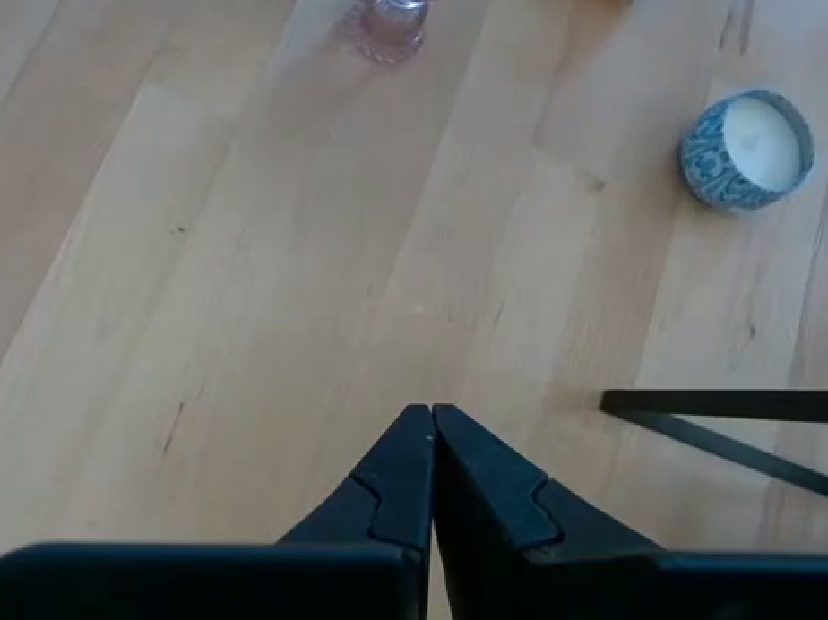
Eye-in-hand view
check: width of the blue-and-white patterned candle stick holder located at 748,144 < 100 millimetres? Answer yes or no.
=> Yes
gripper aperture needed for the blue-patterned holder located at 719,185?
=> That'd be about 70 millimetres.
Work out how far the blue-patterned holder located at 719,185 is from the camera's viewpoint.
=> Maybe 305 millimetres.
What's the depth of the blue-and-white patterned candle stick holder located at 748,144 in this frame?
=> Roughly 301 millimetres from the viewpoint.
